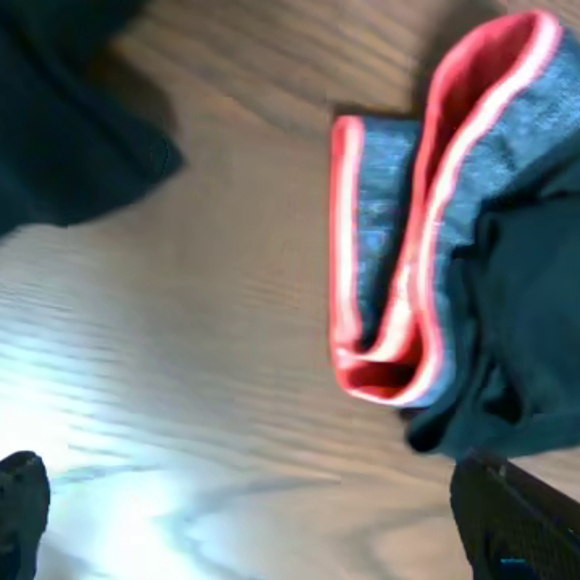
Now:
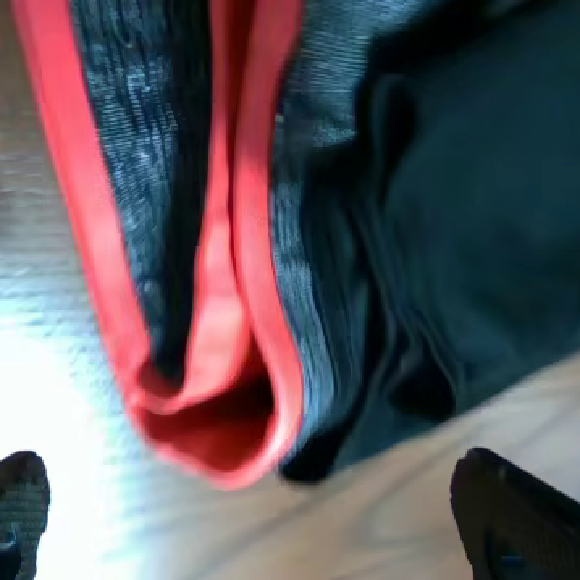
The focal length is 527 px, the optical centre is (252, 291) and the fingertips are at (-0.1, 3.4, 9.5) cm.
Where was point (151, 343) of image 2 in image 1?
[359, 329]
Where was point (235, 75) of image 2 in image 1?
[422, 204]
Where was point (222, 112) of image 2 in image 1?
[414, 217]
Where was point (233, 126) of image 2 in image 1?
[419, 224]
